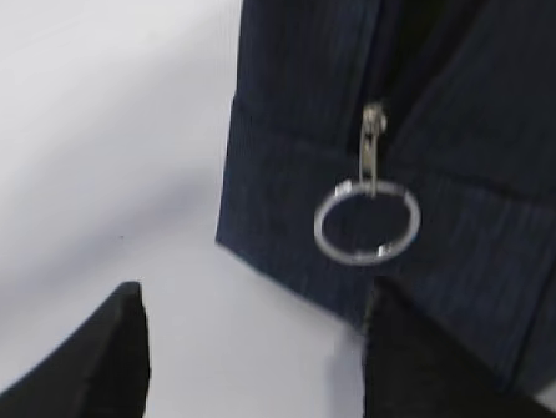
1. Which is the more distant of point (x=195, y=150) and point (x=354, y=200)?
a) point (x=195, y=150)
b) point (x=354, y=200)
a
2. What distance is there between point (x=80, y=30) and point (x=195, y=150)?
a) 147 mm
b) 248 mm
b
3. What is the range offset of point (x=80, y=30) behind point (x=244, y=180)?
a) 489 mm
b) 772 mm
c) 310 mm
c
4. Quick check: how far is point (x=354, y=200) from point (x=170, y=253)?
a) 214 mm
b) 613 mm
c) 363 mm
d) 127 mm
d
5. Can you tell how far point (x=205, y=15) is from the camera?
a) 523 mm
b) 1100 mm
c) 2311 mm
a
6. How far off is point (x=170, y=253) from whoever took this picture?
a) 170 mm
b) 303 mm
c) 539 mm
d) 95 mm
b
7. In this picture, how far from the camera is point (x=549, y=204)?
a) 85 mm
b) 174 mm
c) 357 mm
b
